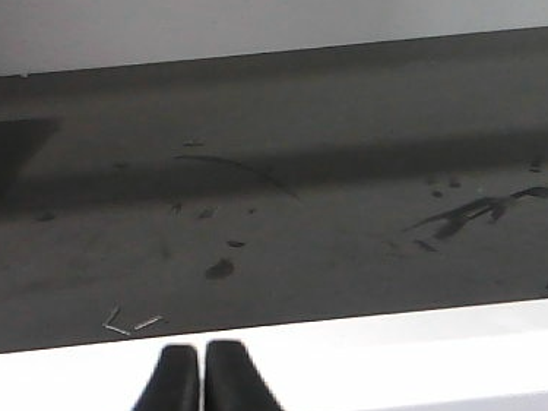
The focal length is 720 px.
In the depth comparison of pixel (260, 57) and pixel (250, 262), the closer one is pixel (250, 262).
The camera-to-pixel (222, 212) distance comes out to 54.3 cm.
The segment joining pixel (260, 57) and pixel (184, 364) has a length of 94.4 cm.
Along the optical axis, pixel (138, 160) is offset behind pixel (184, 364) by 55.7 cm.
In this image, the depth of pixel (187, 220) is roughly 53.4 cm.
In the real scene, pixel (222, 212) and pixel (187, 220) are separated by 2.8 cm, point to point.
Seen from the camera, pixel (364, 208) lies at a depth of 54.3 cm.
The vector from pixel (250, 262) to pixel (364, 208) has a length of 11.5 cm.
